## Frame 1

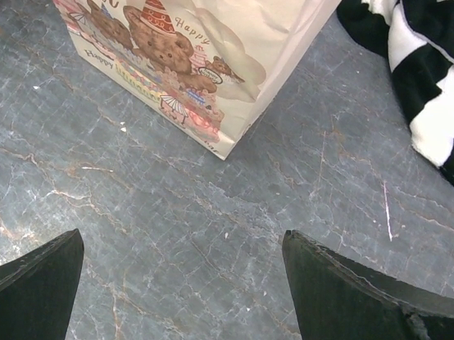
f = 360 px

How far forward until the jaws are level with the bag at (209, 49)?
Roughly 141 mm.
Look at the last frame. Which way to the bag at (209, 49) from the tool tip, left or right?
Right.
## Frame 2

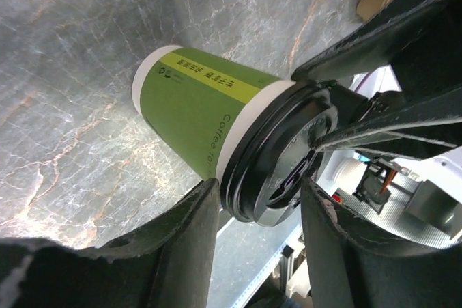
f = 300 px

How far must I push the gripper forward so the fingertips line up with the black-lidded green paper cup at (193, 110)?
Roughly 34 mm.
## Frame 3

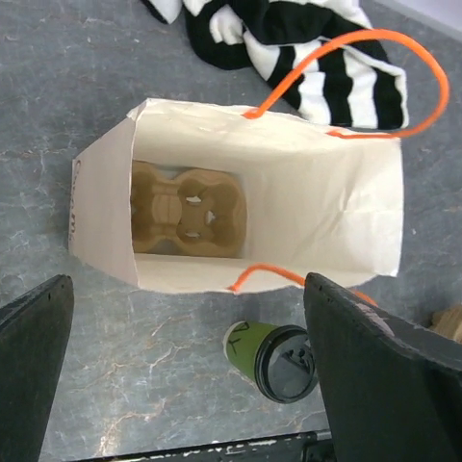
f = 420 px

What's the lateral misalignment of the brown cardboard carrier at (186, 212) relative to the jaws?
4 mm left.
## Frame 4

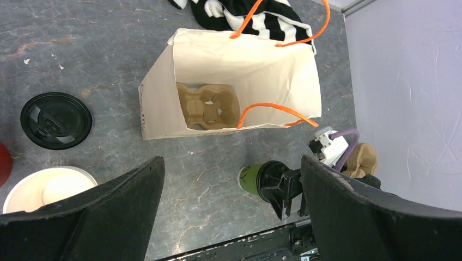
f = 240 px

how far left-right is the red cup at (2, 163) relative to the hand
337 mm left.
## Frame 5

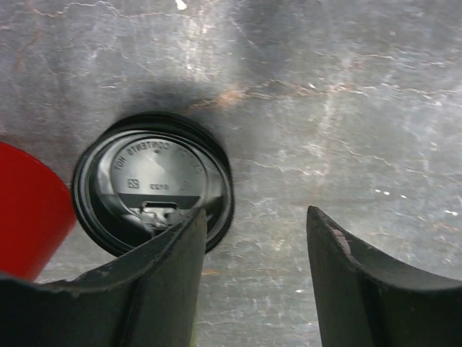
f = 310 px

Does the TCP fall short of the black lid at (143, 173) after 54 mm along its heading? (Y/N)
N.
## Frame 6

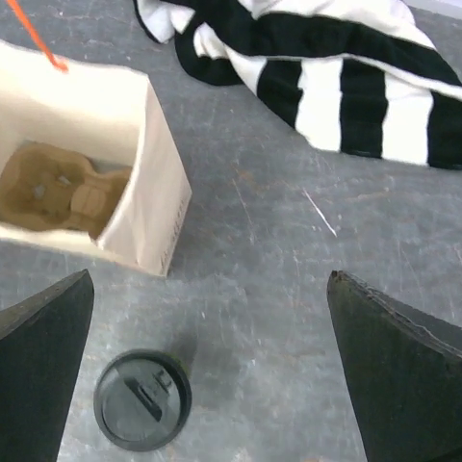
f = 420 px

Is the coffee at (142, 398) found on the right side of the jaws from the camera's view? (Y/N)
N.
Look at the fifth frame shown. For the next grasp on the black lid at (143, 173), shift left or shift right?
Left.
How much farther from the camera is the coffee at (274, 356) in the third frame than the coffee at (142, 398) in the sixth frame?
89 mm.
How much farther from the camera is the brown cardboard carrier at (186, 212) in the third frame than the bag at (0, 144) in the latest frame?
81 mm.
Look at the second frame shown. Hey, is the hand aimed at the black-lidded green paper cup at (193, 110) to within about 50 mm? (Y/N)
Y.
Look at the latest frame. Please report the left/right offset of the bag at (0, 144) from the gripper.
231 mm left.
